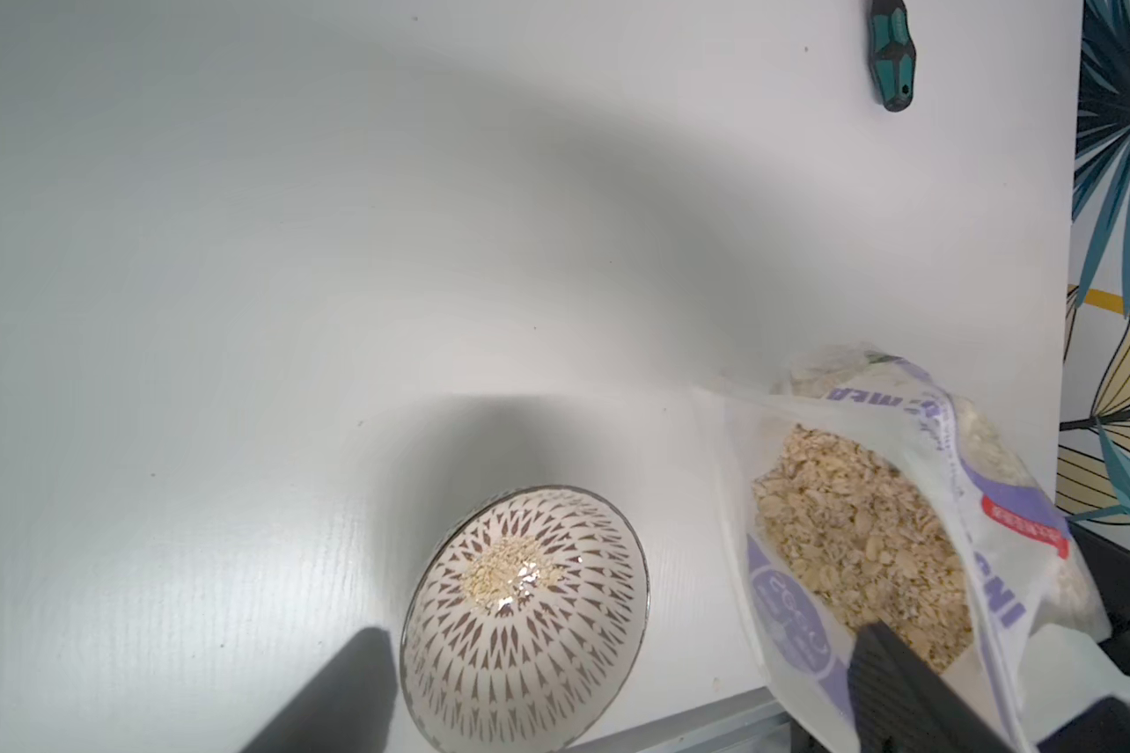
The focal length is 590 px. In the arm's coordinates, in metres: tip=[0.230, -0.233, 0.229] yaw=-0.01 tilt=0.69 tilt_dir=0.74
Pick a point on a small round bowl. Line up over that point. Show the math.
Small round bowl: pixel (524, 622)
Spot straight below the gripper: (382, 420)
Offset right in the picture ≈ 0.064 m
Offset up in the picture ≈ -0.100 m
Picture right, in the arm's axes = (cos(yaw), sin(yaw)) = (cos(-0.01), sin(-0.01)) = (1.000, -0.010)
Picture up, in the arm's axes = (-sin(yaw), cos(yaw)) = (0.010, 1.000)
Move = offset right · picture right + offset up · picture up = 0.064 · (1.000, -0.010) + (-0.100) · (0.010, 1.000) = (0.063, -0.101) m
Goal = tip + move = (0.230, -0.233) + (0.063, -0.101) = (0.293, -0.334) m
Length of the move = √(0.063² + (-0.101)²) = 0.119 m
Lined up to begin with (within 0.02 m)? 0.119 ≥ 0.02, so no
